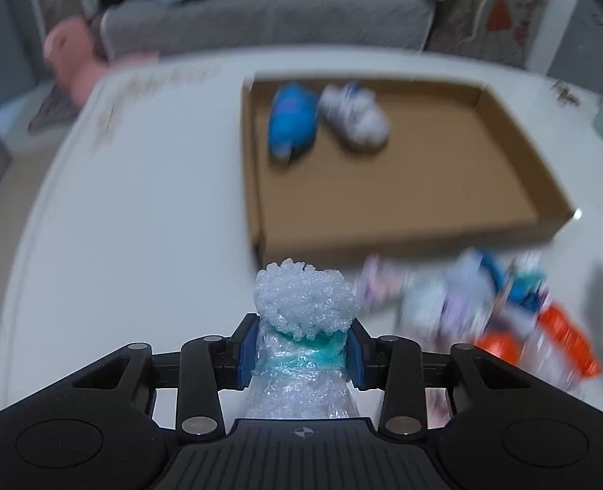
| camera range to the point at (x=141, y=305) | 25.9 centimeters |
| camera proximity the cardboard tray at (x=397, y=190) vs the grey sofa at (x=267, y=9) | the cardboard tray |
| lens-to-white table at (x=143, y=227) distance | 29.7 centimeters |
| the point at (x=414, y=345) distance from lens | 9.6 centimeters |
| camera-to-point at (x=327, y=202) distance | 31.2 centimeters |
| depth reading for the point at (x=468, y=374) | 7.6 centimeters |
| measured depth of the pink stool at (x=69, y=56) | 69.5 centimeters |
| estimated depth of the point at (x=212, y=327) | 25.2 centimeters |
